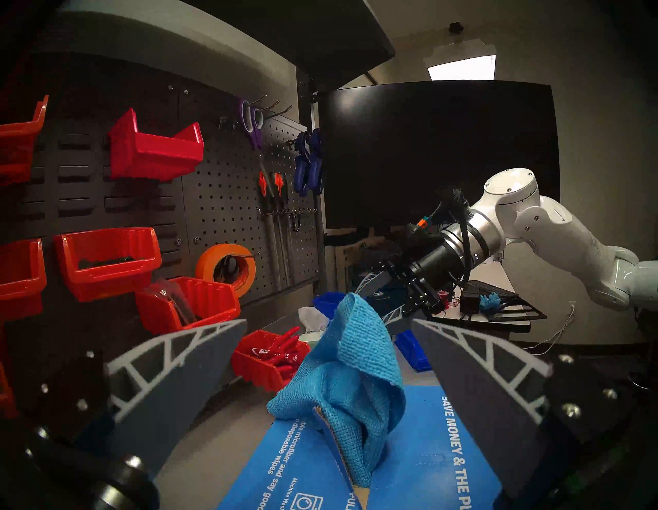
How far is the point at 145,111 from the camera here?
15.07 inches

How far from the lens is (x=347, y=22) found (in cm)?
52.5

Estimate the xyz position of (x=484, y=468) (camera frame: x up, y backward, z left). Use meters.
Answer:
(-0.142, -0.134, -0.105)

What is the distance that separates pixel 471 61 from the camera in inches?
32.92

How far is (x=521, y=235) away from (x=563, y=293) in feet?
7.648

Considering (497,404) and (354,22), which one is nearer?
(497,404)

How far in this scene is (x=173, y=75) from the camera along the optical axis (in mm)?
419

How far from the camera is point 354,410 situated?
16.0cm

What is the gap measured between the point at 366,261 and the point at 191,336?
1256 mm

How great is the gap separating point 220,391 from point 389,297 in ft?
1.641

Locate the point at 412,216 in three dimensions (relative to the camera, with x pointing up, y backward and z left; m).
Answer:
(0.101, -0.621, -0.212)

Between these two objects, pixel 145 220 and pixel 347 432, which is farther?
pixel 145 220

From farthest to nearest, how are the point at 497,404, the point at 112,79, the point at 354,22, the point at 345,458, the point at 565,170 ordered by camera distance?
1. the point at 565,170
2. the point at 354,22
3. the point at 112,79
4. the point at 345,458
5. the point at 497,404

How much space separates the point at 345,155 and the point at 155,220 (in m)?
0.454

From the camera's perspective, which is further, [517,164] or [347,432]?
[517,164]

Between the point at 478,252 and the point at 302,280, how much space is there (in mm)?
547

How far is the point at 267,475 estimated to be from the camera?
0.493 ft

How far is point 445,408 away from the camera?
0.655ft

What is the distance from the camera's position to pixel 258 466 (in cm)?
15.8

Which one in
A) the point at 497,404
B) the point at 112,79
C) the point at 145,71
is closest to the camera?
the point at 497,404

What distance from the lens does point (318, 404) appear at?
17.3 cm

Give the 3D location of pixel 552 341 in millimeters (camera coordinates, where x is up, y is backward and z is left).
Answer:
(-773, -1917, -2024)

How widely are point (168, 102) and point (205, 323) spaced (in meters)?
0.421
